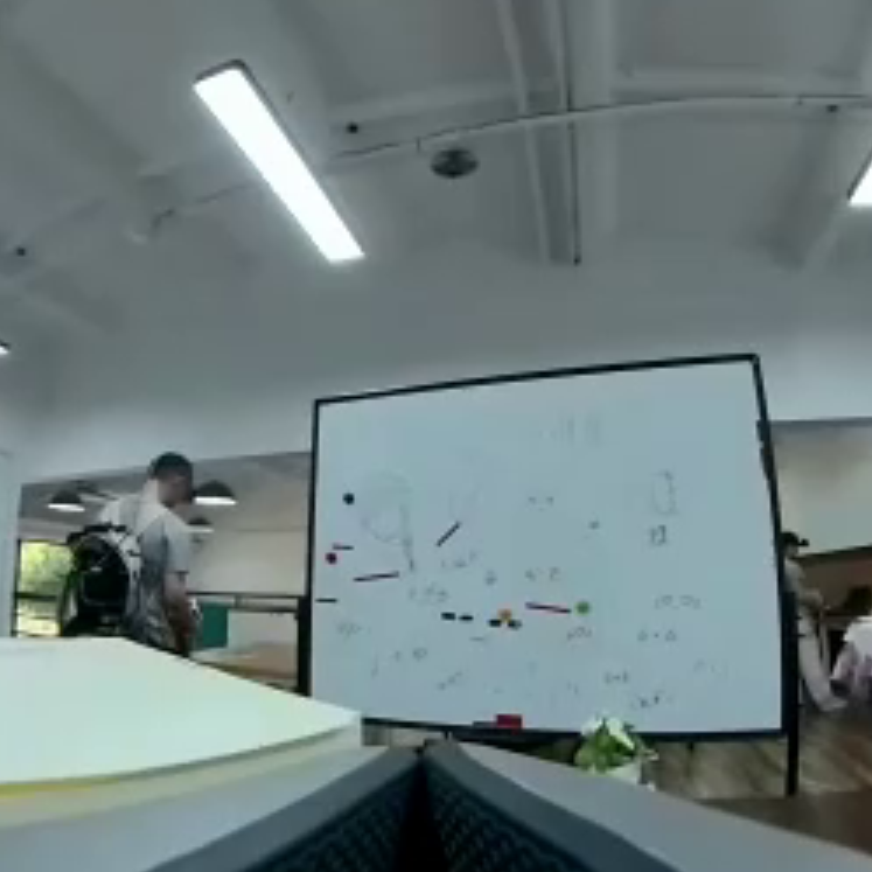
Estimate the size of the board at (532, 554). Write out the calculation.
Actual size ~ 120.8 cm
Endpoints: (308, 564), (777, 544)
Apparent size = sqrt((777 - 308)**2 + (564 - 544)**2) = 469 px
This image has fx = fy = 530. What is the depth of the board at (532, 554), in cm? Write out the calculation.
Depth = focal length * actual size / apparent size = 530 * 120.8 / 469 = 136.5 cm
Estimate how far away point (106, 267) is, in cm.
404.5
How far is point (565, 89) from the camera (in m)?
2.229
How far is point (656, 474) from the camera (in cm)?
121.8
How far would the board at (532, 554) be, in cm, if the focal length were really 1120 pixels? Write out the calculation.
Depth = focal length * actual size / apparent size = 1120 * 120.8 / 469 = 288.5 cm
